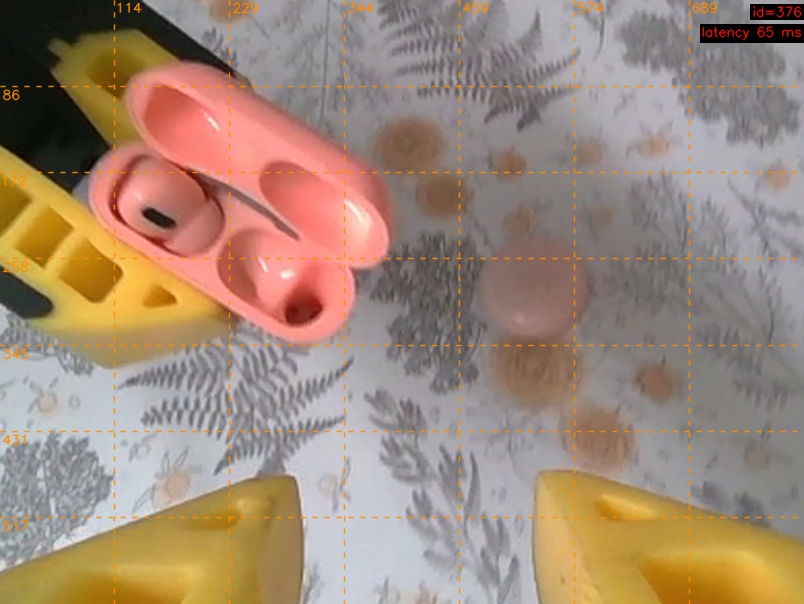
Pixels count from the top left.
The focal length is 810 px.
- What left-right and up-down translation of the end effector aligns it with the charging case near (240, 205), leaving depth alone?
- Left: 3.6 cm, then up: 0.0 cm
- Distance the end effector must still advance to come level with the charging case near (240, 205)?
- 8.3 cm
